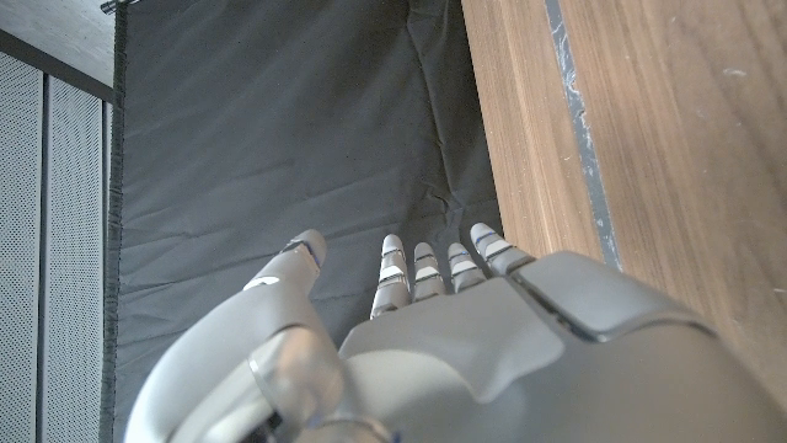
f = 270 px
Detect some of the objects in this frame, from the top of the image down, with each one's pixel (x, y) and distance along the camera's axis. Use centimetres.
1. black fabric curtain: [241, 128], 60.7 cm
2. perforated white panel: [73, 315], 105.3 cm

